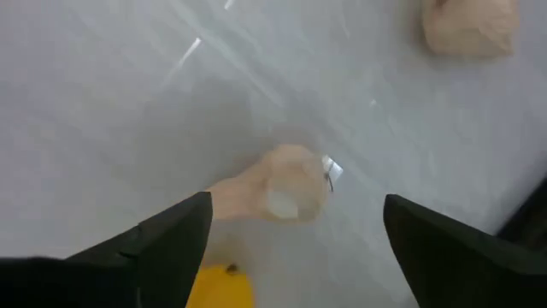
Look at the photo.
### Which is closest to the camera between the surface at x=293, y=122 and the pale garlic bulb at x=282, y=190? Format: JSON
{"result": "pale garlic bulb at x=282, y=190"}

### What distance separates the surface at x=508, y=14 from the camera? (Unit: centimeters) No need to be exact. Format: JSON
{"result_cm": 14}

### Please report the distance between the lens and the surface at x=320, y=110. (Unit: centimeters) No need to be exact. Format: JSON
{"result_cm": 16}

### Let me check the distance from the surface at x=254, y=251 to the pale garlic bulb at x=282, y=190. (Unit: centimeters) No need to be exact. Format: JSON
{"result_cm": 6}

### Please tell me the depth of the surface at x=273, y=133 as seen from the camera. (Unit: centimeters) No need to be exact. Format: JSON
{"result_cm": 16}

